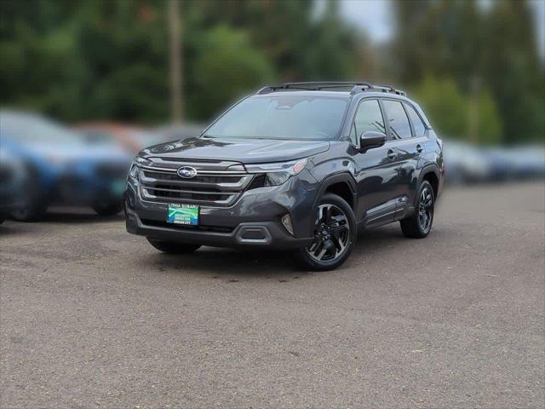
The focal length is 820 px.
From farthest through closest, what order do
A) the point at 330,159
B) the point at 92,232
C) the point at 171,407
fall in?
the point at 92,232 > the point at 330,159 > the point at 171,407

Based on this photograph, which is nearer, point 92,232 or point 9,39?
point 92,232

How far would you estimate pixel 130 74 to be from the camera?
36.7 meters

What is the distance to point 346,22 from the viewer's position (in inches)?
2482

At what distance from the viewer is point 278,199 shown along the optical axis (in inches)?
298

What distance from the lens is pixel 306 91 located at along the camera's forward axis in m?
9.52

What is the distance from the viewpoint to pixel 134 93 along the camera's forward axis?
35.6 m

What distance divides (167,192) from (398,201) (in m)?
3.01

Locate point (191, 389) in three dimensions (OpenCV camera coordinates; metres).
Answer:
(-0.51, 1.16, 5.11)

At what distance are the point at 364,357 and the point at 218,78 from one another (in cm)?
3331

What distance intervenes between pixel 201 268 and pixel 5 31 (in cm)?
2638

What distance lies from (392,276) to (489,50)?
238 feet

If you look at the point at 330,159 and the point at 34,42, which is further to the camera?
the point at 34,42

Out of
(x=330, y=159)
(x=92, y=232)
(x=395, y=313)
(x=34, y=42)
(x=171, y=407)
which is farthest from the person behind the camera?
(x=34, y=42)

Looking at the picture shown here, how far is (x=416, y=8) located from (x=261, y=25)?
95.6 ft

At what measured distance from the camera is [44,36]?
32594 mm

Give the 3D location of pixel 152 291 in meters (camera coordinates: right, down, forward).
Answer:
(-1.06, 0.77, 7.22)

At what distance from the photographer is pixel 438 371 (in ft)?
18.7

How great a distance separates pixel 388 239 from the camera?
412 inches

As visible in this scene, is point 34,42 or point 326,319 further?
point 34,42

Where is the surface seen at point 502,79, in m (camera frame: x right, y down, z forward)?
(21.42, -11.60, 76.19)

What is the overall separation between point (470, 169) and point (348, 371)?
28.3 metres

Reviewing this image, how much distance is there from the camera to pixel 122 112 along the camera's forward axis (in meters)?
35.5
